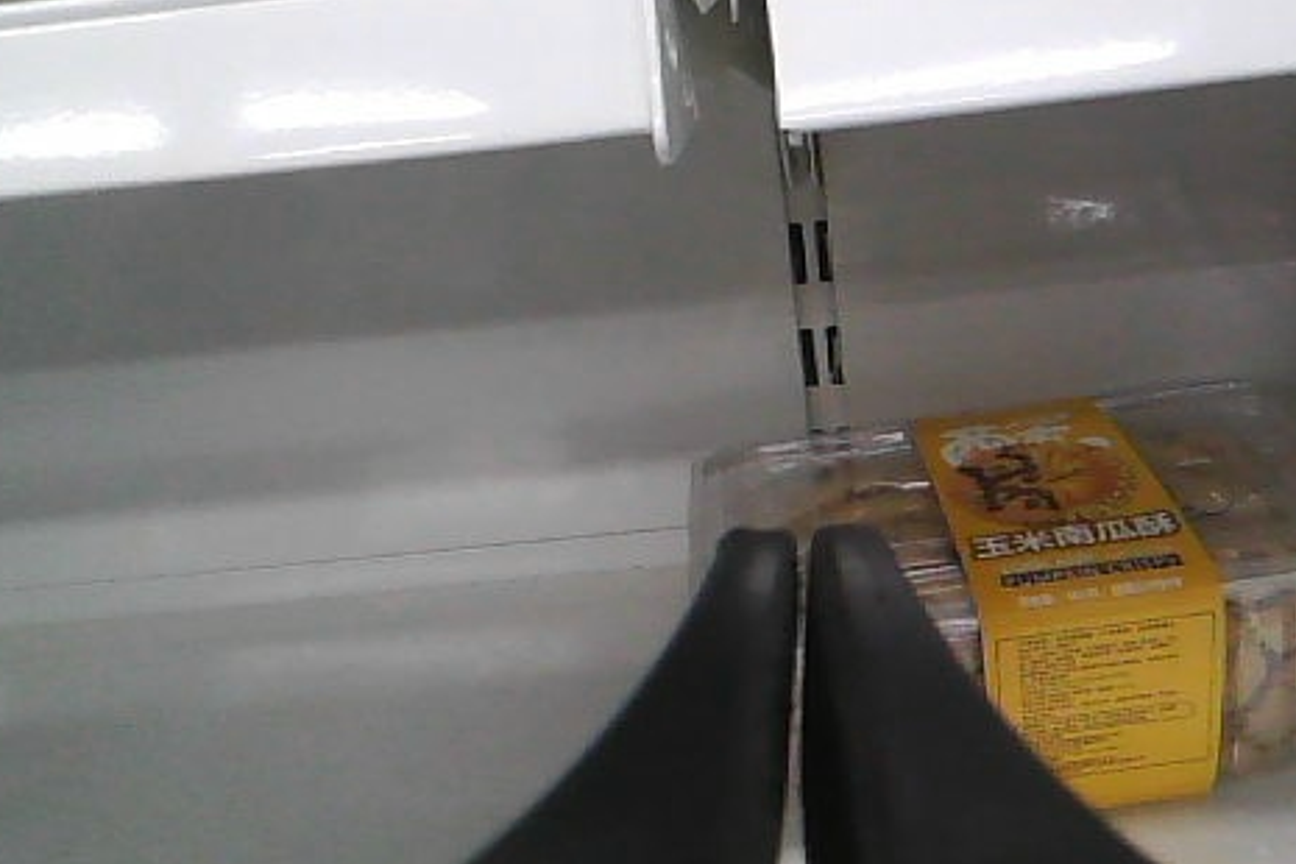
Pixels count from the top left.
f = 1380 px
[request] How long is the yellow label at <1093, 581> please? Measure in cm.
[reply] Approximately 14.7 centimeters
[request] Does the yellow label at <1093, 581> measure wider than 3 centimeters across?
[reply] Yes
[request] Where along the depth axis is the yellow label at <1093, 581>, counting from the camera? Measure in cm.
[reply] Approximately 41.0 centimeters
